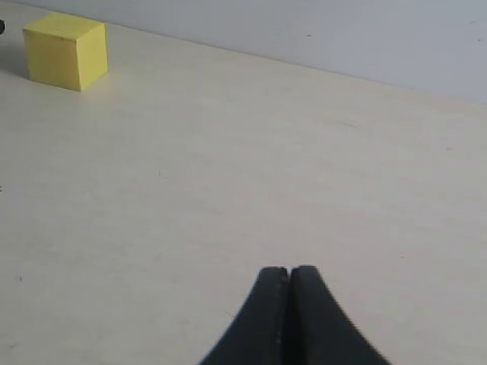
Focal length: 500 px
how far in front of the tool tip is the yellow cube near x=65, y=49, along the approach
Around 0.382 metres
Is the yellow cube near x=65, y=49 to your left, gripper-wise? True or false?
True
